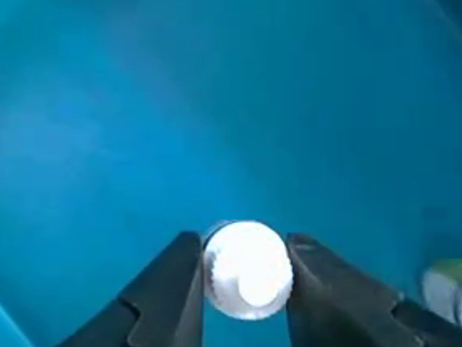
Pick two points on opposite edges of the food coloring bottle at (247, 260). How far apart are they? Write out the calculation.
Physical size ≈ 1.8 cm
Edges: (247, 221), (247, 320)
Apparent size = 320 - 221 = 99 px
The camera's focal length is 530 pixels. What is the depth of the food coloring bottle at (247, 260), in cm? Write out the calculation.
Distance = focal length × physical size / apparent size = 530 × 1.8 / 99 = 9.6 cm
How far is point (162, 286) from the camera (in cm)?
7.9
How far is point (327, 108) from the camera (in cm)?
16.5
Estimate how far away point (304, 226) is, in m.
0.164
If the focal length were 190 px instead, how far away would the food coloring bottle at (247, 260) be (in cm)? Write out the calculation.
Distance = focal length × physical size / apparent size = 190 × 1.8 / 99 = 3.5 cm
